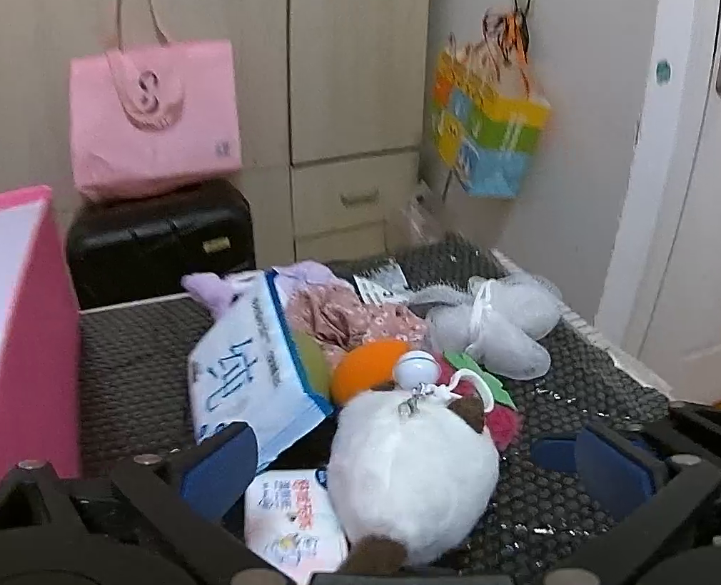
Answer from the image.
Operator: Please estimate how far the spot at pixel x=468, y=502 lies from the spot at pixel x=53, y=64.
[A] 71.8cm
[B] 34.2cm
[C] 49.5cm
[D] 104.2cm
Robot: [D]
Operator: What is the depth value of the spot at pixel x=495, y=190?
[A] 56.2cm
[B] 94.6cm
Robot: [B]
Operator: how far away is the spot at pixel x=350, y=338 from the camera in this shot
[A] 147.3cm
[B] 69.0cm
[C] 314.3cm
[D] 32.3cm
Robot: [D]
Operator: Depth order question: does the spot at pixel x=468, y=502 come after the spot at pixel x=53, y=64 going away from the camera?
[A] Yes
[B] No
Robot: [B]
Operator: What depth does the camera see the spot at pixel x=148, y=247 at?
[A] 88.3cm
[B] 50.8cm
Robot: [A]
Operator: i need the depth for the spot at pixel x=600, y=103
[A] 75.1cm
[B] 126.1cm
Robot: [A]
